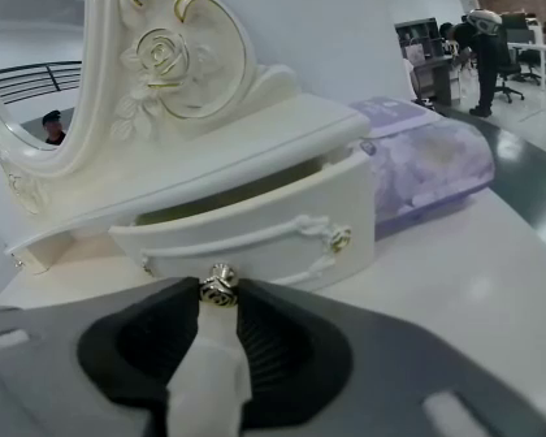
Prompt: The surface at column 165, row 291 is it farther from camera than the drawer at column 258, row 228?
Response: no

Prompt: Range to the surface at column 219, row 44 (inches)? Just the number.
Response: 5.7

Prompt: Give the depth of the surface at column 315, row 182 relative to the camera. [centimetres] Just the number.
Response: 10.0

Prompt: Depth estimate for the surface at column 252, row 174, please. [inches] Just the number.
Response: 3.7

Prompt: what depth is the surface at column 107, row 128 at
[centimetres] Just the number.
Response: 18.3

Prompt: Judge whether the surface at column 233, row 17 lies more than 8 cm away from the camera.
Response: yes

